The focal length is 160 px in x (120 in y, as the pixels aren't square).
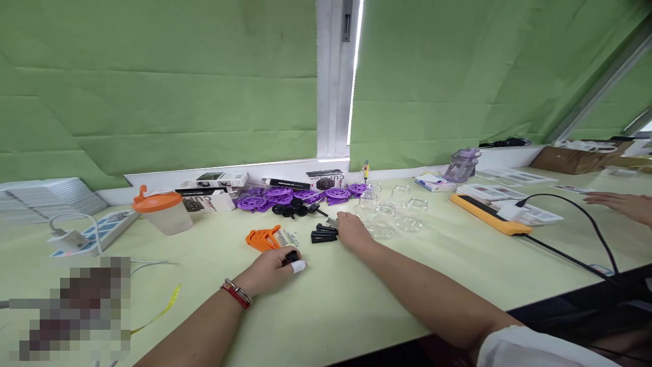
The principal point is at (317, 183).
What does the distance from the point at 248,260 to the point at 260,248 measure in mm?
38

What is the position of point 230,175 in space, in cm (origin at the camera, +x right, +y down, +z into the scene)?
(-30.2, -3.7, 56.8)

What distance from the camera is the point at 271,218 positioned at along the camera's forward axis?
0.504 meters

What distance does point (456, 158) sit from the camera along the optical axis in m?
0.755

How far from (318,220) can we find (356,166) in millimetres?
385

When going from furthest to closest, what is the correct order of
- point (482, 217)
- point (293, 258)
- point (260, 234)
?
point (482, 217)
point (260, 234)
point (293, 258)

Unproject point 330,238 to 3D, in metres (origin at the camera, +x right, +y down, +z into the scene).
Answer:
(0.036, 0.184, 0.414)

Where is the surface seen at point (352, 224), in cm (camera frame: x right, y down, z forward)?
(7.9, 12.2, 36.5)

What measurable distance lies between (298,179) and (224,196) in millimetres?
279

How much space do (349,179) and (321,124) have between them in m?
0.330

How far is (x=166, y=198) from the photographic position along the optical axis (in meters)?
0.409

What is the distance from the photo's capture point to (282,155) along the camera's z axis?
2.116 feet

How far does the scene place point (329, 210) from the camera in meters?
0.547

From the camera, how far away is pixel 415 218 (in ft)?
1.555

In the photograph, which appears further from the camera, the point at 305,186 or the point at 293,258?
the point at 305,186

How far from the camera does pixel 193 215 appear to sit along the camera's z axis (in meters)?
0.530

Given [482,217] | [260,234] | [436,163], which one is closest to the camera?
[260,234]

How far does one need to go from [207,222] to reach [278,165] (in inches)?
13.23

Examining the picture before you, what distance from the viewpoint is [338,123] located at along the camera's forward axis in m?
0.672

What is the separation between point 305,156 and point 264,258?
0.496 m

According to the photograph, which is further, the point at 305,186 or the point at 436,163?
the point at 436,163

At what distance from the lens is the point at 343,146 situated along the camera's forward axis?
2.414 ft
